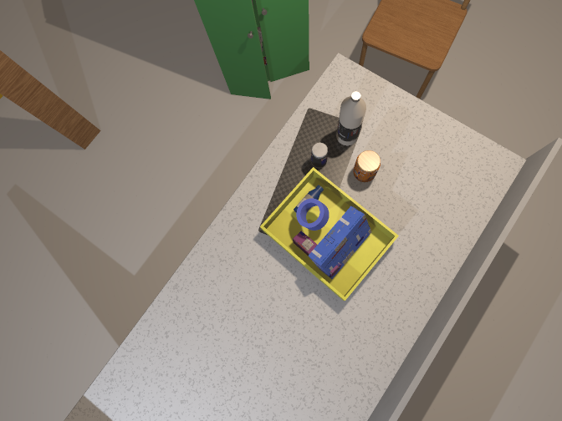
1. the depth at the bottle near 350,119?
1.31 m
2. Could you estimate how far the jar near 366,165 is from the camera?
1.38 m
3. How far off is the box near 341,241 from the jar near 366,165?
0.30 m
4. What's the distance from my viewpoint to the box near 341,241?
1.29 m
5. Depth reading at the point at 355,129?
1.39 m
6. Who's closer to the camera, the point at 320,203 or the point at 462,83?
The point at 320,203
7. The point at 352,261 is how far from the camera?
1.43 m
